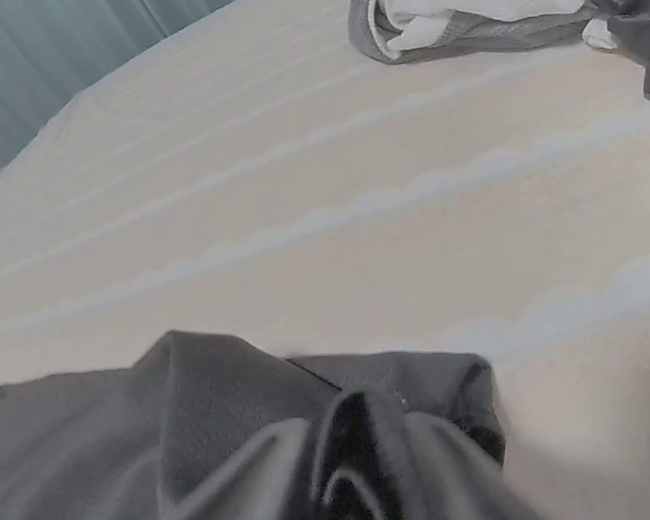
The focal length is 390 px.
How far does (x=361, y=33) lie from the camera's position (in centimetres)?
26.0

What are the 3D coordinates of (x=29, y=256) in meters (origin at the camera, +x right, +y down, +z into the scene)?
(-0.303, 0.002, 0.347)

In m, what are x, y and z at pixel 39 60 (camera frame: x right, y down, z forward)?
(-1.226, -0.811, 1.305)

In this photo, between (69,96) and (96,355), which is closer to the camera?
(96,355)

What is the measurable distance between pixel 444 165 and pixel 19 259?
1.421 ft

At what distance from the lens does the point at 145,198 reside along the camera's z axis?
29.2cm

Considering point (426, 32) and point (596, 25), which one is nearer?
point (596, 25)

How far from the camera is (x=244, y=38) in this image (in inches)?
20.37

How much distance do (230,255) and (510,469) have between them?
0.153 meters

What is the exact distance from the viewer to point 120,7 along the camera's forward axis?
1.191 meters

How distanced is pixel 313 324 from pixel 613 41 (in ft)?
0.678

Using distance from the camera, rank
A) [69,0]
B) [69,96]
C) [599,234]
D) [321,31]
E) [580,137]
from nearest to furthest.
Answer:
1. [599,234]
2. [580,137]
3. [321,31]
4. [69,0]
5. [69,96]

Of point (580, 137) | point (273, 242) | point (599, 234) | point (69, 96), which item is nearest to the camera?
point (599, 234)

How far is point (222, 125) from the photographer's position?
0.315m

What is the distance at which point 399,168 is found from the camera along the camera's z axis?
0.179 meters

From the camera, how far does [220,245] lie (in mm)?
205

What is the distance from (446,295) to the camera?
0.423ft

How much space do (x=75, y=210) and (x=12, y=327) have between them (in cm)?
14.1

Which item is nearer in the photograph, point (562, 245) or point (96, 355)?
point (562, 245)

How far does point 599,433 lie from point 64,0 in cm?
182.7

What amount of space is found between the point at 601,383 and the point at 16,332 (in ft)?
1.184

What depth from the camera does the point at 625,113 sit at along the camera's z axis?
136mm

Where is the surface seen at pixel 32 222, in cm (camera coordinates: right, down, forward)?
(-36.6, -3.9, 42.0)
